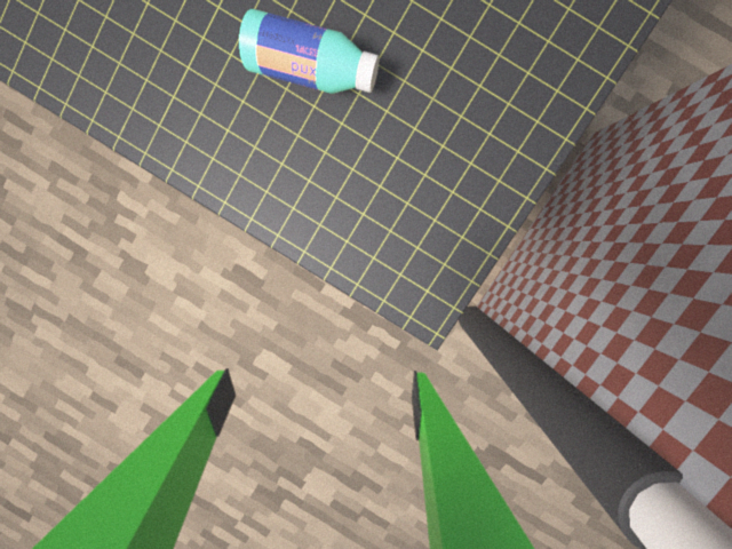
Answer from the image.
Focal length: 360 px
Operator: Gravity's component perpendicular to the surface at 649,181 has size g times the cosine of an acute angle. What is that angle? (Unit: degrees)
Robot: approx. 90 degrees
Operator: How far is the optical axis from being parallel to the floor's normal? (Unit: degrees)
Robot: approx. 7 degrees
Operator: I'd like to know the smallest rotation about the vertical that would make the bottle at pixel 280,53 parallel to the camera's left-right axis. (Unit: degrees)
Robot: approx. 16 degrees
